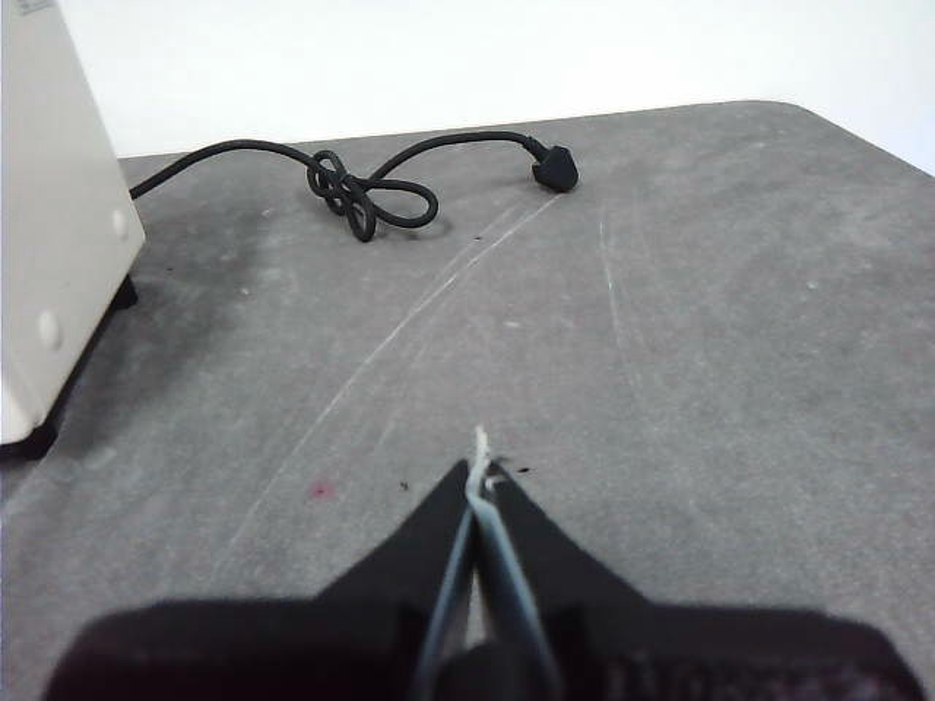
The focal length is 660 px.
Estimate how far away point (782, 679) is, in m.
0.05
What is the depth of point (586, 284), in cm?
41.4
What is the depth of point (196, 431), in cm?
31.7
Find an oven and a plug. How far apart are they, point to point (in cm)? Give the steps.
Oven: at (51, 219), depth ≈ 31.5 cm
Plug: at (554, 167), depth ≈ 52.8 cm
Difference across the image ≈ 27.7 cm
Depth difference = 52.8 − 31.5 = 21.3 cm
Total distance = √(difference across the image² + depth difference²) = √(27.7² + 21.3²) = 34.9 cm
